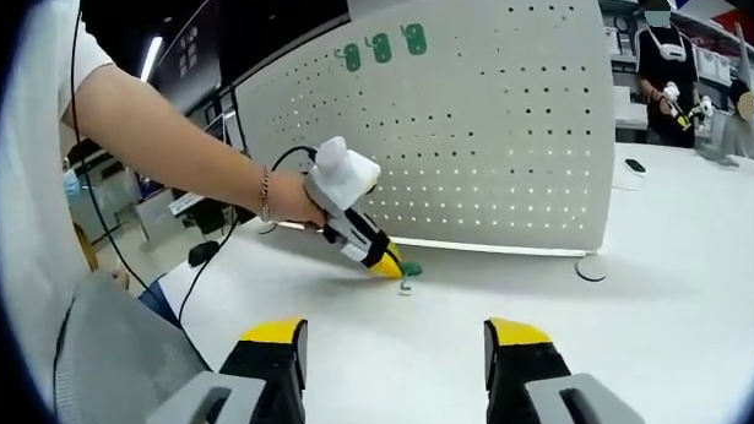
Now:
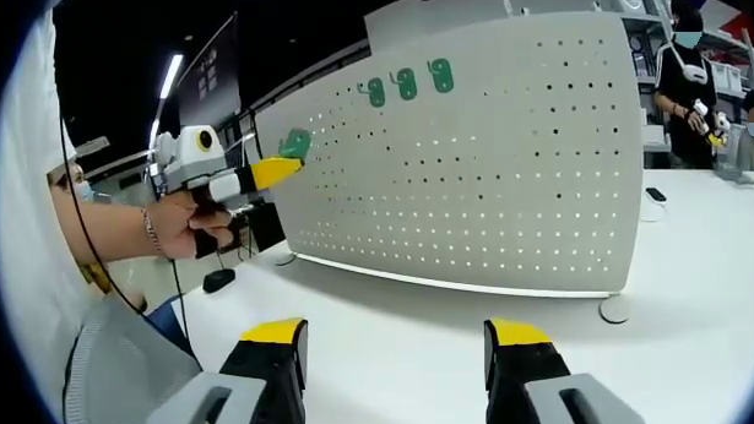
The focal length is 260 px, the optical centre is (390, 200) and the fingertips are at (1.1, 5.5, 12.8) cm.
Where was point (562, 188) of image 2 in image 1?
[534, 146]
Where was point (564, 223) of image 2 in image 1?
[537, 180]
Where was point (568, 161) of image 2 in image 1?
[540, 119]
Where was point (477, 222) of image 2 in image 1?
[451, 179]
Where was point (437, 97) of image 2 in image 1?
[410, 59]
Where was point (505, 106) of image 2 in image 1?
[477, 66]
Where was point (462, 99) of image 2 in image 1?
[435, 61]
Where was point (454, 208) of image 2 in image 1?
[429, 166]
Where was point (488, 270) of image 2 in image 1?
[464, 226]
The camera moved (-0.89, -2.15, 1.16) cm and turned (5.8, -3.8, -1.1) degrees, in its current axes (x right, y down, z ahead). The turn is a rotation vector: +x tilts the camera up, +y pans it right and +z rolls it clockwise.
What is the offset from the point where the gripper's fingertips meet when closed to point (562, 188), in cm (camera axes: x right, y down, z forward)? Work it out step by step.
In image 1: (534, 146)
Lens distortion: too large to triangulate
Depth ≈ 26.3 cm
Right of the camera ≈ 20.5 cm
Down from the camera ≈ -1.5 cm
Offset = (right, down, depth) - fingertips = (20.5, -1.5, 26.3) - (1.1, 5.5, 12.8) = (19.4, -7.0, 13.5) cm
Between the fingers? no
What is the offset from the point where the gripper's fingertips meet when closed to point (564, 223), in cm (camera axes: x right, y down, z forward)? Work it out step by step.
In image 1: (537, 180)
Lens distortion: too large to triangulate
Depth ≈ 27.3 cm
Right of the camera ≈ 21.8 cm
Down from the camera ≈ 2.9 cm
Offset = (right, down, depth) - fingertips = (21.8, 2.9, 27.3) - (1.1, 5.5, 12.8) = (20.7, -2.6, 14.5) cm
Between the fingers? no
